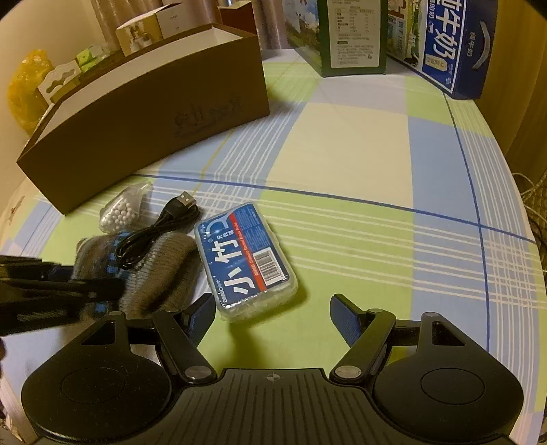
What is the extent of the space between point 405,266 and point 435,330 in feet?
0.378

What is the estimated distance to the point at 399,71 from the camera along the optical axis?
0.370m

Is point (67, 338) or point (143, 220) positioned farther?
point (143, 220)

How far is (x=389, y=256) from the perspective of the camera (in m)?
0.188

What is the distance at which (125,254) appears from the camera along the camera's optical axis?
0.610ft

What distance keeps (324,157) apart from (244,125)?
12.3 cm

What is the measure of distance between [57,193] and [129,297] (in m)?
0.223

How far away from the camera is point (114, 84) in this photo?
1.167 ft

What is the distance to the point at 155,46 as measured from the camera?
34.0 cm

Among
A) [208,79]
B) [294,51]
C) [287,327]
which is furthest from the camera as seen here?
[294,51]

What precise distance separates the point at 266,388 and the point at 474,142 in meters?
0.368

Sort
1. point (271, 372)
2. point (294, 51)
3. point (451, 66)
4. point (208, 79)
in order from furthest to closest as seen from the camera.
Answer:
1. point (294, 51)
2. point (451, 66)
3. point (208, 79)
4. point (271, 372)

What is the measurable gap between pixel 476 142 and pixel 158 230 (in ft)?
1.295

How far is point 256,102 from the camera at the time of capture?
294 mm

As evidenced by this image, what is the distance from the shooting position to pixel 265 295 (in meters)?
0.159

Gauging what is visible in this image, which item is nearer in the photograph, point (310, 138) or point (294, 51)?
point (310, 138)

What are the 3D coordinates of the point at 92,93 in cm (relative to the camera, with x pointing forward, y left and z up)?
(34.4, 34.8, 27.7)

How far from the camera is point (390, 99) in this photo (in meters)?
0.312

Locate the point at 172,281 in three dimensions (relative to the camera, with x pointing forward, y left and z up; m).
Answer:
(0.181, 0.076, -0.034)

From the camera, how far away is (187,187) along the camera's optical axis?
26.4 centimetres

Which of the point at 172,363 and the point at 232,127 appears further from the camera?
the point at 232,127

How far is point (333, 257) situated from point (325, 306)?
0.133 ft

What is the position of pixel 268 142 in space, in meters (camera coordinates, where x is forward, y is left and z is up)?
(0.284, 0.006, 0.110)
